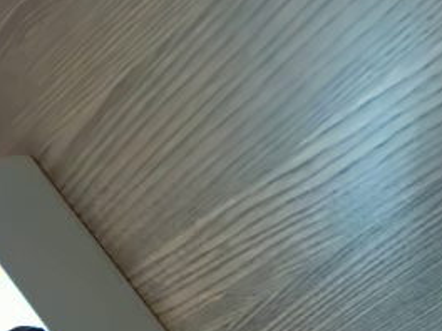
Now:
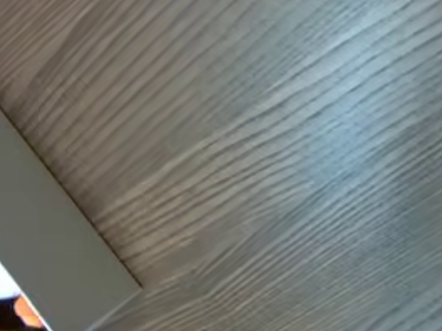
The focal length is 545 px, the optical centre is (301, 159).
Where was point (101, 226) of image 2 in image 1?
[135, 281]
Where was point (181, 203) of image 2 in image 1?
[214, 257]
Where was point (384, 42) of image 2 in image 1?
[408, 100]
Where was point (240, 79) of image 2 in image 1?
[269, 137]
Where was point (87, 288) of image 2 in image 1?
out of view
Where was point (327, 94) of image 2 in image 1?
[354, 150]
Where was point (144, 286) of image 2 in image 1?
out of view
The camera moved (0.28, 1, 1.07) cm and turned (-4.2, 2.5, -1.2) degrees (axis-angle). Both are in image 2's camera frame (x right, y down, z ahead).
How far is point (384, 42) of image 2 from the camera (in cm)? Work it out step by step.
Same point in image 1: (408, 100)
Lens distortion: small
Without the rotation = (408, 100) rotated by (4.2, -2.5, 1.2) degrees = (386, 62)
Parallax in y = 62 - 42 = 20 px
Pixels from centre = 62 - 159 = -97 px
Depth = (focal length * move down - pixels from centre * move ahead) / parallax = (545 * 1 - (-97) * 1.07) / 20 = (545 - (-103.79)) / 20 = 648.79 / 20 = 32.4 cm
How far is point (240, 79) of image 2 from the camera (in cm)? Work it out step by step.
Same point in image 1: (269, 137)
Lens distortion: small
Without the rotation = (269, 137) rotated by (4.2, -2.5, 1.2) degrees = (246, 96)
Parallax in y = 96 - 79 = 17 px
Pixels from centre = 96 - 159 = -63 px
Depth = (focal length * move down - pixels from centre * move ahead) / parallax = (545 * 1 - (-63) * 1.07) / 17 = (545 - (-67.41)) / 17 = 612.41 / 17 = 36.0 cm
